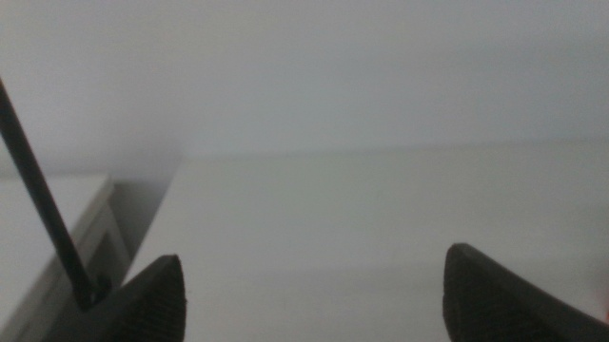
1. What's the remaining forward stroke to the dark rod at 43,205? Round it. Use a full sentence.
The approach depth from the fingertips to the dark rod at 43,205 is about 31 centimetres.
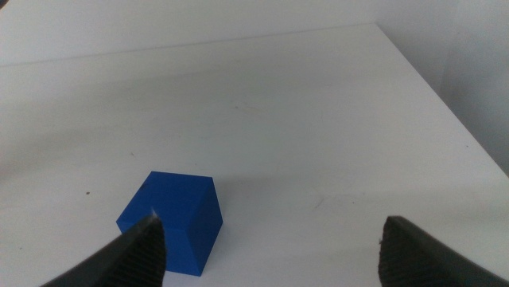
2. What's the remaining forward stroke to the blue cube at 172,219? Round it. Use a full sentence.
The approach depth from the fingertips to the blue cube at 172,219 is about 10 centimetres.
